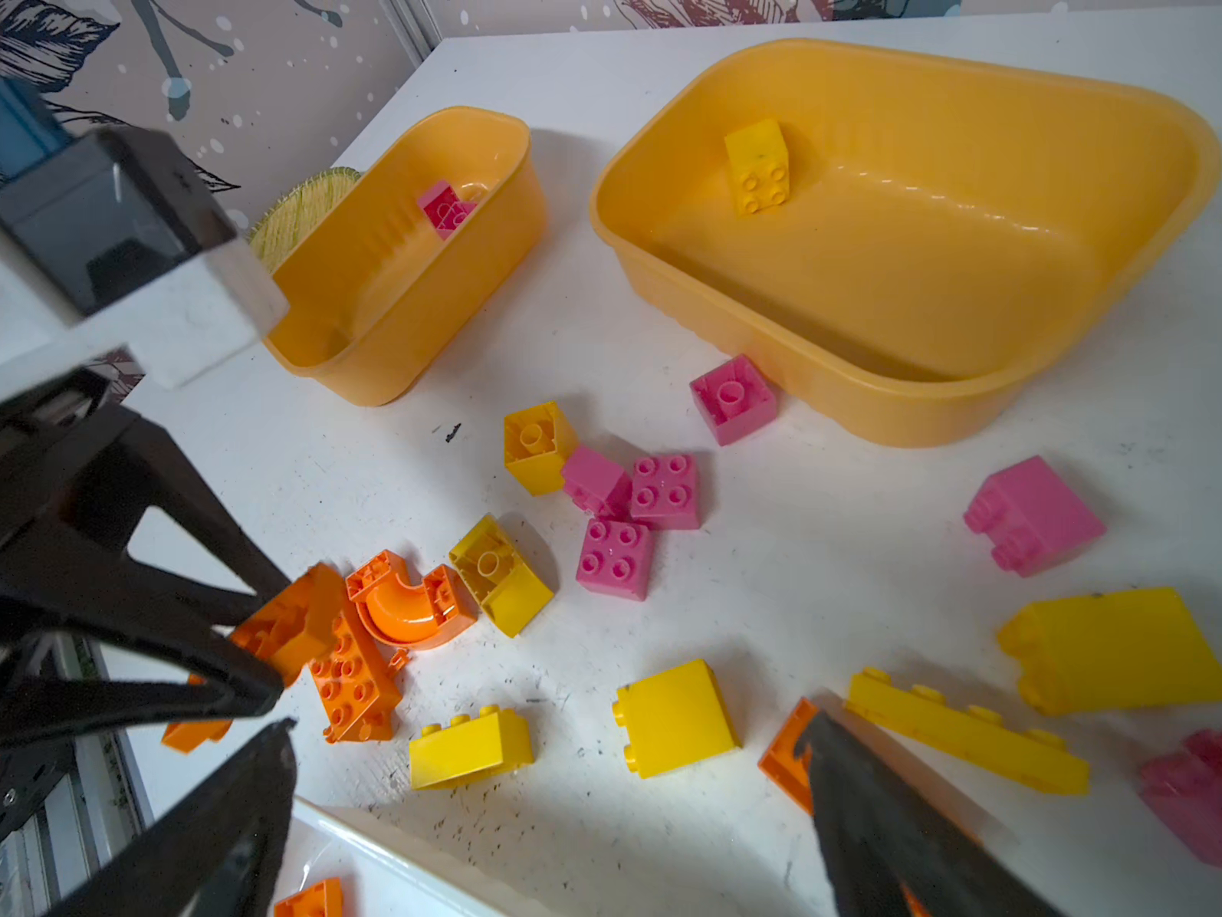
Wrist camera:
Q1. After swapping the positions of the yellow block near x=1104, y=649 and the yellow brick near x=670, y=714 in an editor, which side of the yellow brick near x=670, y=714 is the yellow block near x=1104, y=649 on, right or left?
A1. left

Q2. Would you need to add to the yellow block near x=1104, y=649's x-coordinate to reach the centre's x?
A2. no

